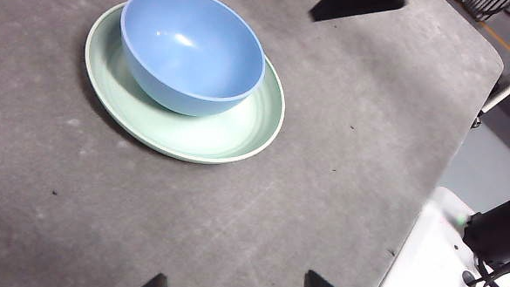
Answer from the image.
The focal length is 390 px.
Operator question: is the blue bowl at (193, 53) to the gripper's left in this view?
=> Yes
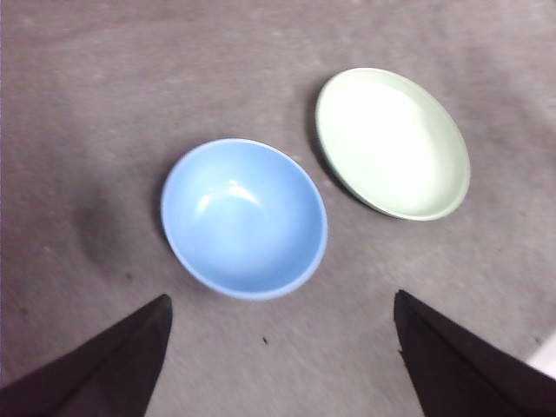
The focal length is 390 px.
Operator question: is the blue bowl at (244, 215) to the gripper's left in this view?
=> Yes
